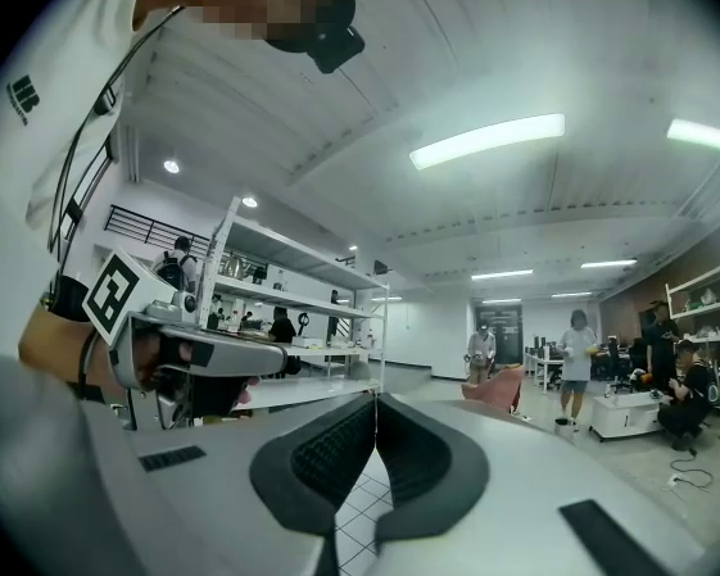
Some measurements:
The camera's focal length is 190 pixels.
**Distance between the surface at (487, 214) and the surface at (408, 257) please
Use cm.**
196

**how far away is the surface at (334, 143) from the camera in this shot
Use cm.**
169

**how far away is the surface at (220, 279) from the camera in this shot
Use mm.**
1109

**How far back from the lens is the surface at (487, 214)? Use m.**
2.36

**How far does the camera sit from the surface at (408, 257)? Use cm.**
413

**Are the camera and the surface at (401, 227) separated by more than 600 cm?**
No.

